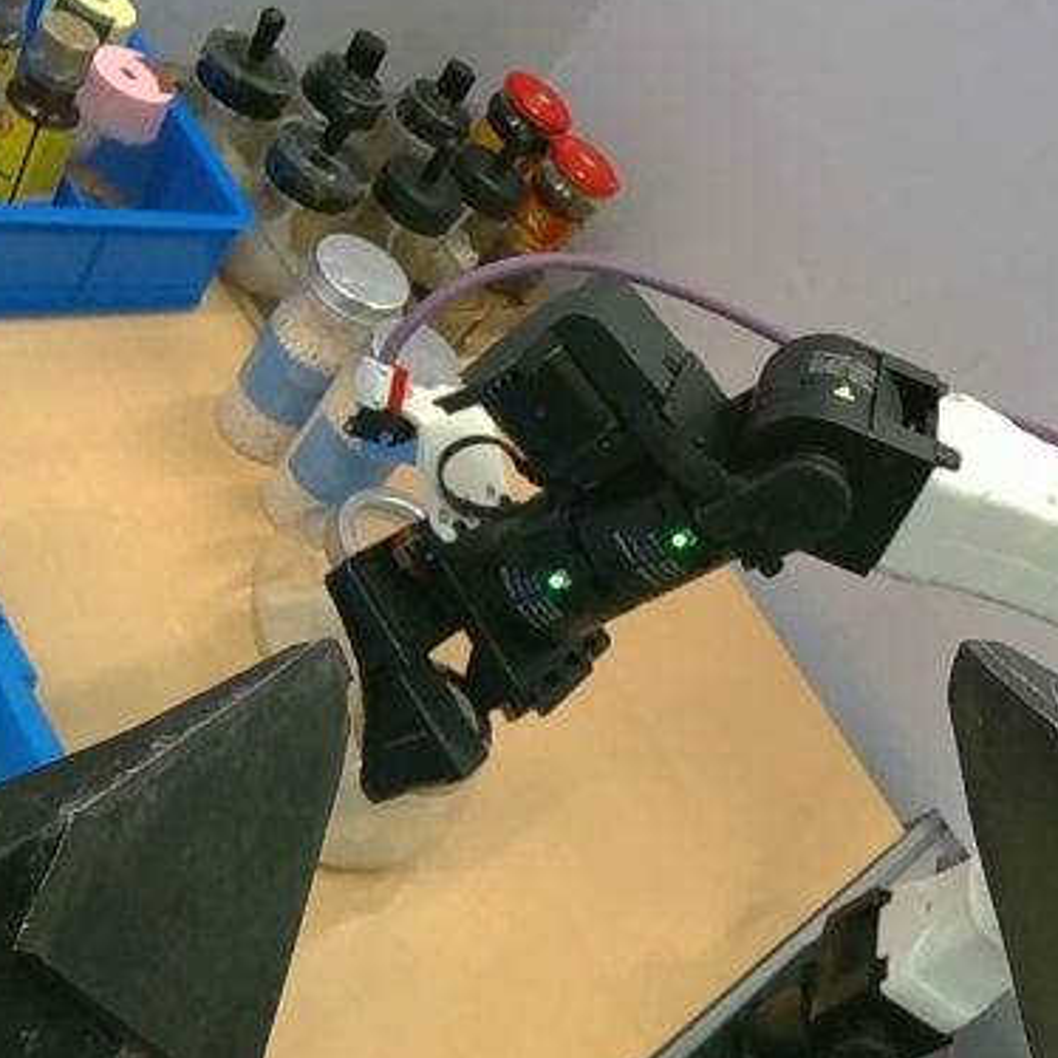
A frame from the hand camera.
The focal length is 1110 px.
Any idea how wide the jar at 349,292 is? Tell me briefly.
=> The width of the jar at 349,292 is 4.8 centimeters.
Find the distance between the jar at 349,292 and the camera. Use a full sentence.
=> The photo places the jar at 349,292 at a depth of 59.6 centimeters.
